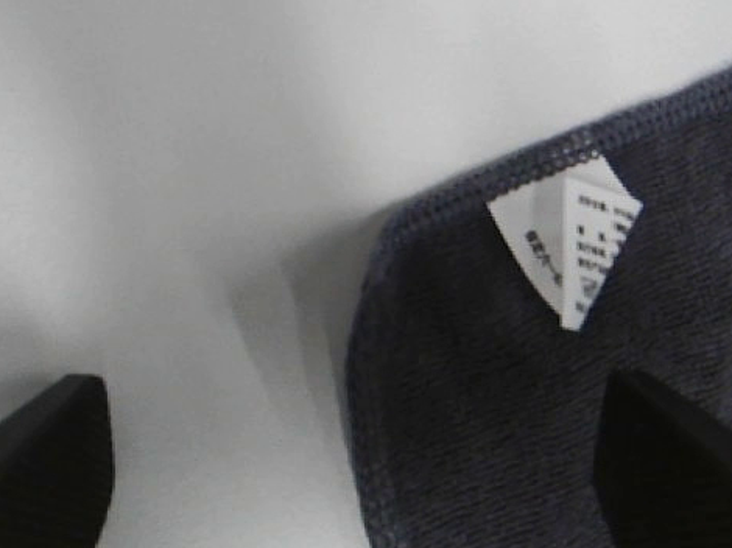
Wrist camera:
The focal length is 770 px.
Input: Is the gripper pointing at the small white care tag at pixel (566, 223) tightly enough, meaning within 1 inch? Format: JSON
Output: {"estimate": false}
